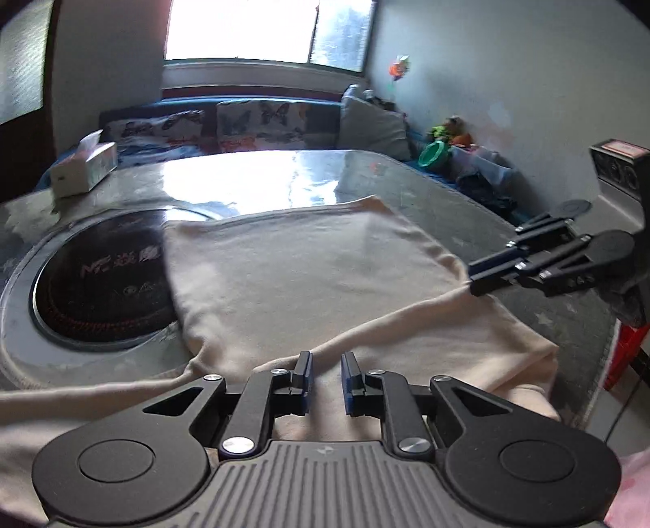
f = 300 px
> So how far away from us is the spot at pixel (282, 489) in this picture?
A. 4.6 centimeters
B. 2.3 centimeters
A.
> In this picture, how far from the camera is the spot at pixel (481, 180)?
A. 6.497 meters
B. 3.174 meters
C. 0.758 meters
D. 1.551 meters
D.
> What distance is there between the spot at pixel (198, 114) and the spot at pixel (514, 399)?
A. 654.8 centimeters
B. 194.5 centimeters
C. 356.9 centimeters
B.
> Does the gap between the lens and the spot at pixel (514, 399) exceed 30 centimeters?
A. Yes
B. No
B.
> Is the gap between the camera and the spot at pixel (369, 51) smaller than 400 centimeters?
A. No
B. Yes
B.
